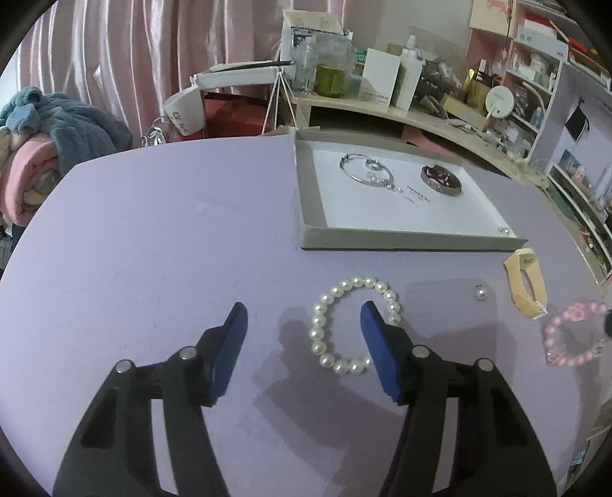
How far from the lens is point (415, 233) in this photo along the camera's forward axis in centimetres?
18.0

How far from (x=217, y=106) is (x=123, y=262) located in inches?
23.00

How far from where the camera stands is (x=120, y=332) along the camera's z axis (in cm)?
12.4

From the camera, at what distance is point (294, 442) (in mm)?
99

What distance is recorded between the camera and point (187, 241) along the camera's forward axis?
184 mm

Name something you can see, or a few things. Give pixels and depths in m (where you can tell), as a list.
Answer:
- dark bracelet (440,180)
- silver bangle (363,170)
- small pearl (504,229): 0.239 m
- grey tray (310,207): 0.220 m
- white pearl bracelet (318,329)
- yellow watch band (524,283)

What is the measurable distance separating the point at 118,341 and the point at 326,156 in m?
0.304

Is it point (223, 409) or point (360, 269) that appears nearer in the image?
point (223, 409)

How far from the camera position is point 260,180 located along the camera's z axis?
24.8 cm

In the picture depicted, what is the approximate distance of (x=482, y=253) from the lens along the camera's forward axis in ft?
0.690

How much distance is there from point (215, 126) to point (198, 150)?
0.319 metres

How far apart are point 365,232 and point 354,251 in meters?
0.024

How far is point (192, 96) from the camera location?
0.405m

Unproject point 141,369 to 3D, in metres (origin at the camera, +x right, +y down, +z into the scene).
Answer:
(-0.062, 0.045, 0.064)

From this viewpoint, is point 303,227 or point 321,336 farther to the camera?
point 303,227

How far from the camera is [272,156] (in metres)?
0.285

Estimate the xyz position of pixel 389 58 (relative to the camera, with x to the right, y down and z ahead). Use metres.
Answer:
(0.258, -0.588, 0.507)
